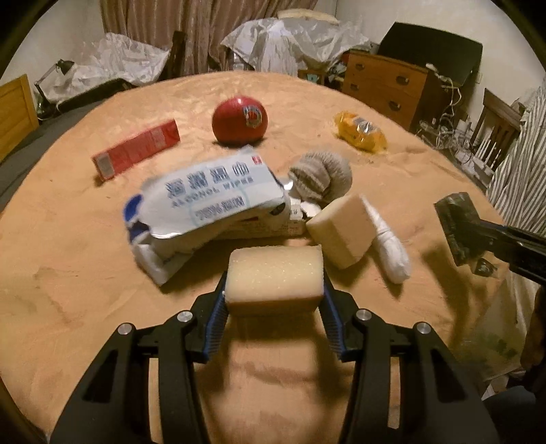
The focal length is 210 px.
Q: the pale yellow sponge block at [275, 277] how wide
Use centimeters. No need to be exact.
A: 5 cm
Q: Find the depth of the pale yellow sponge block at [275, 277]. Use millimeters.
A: 99 mm
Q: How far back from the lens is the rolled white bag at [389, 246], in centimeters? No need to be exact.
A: 15 cm
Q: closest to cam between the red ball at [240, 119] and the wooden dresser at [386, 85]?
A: The red ball
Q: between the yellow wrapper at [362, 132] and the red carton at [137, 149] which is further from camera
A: The yellow wrapper
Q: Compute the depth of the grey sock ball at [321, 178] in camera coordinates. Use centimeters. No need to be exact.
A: 18 cm
